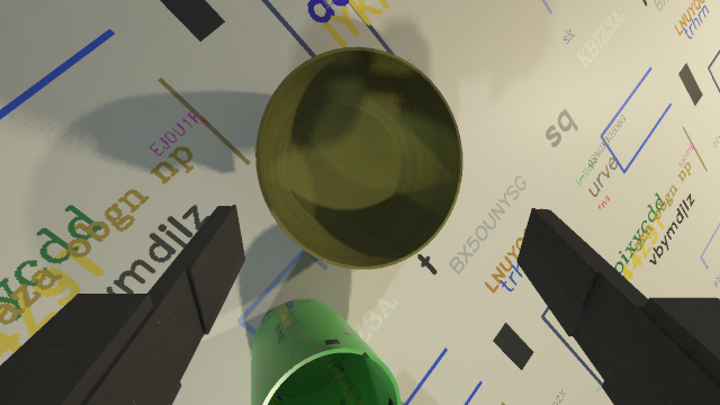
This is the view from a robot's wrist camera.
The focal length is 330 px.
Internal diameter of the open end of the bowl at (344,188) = 96 millimeters
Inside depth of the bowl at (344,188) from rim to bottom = 37 millimeters
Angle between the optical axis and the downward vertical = 20 degrees
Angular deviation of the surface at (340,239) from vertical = 33 degrees
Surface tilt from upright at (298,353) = 0 degrees
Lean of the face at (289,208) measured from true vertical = 34 degrees
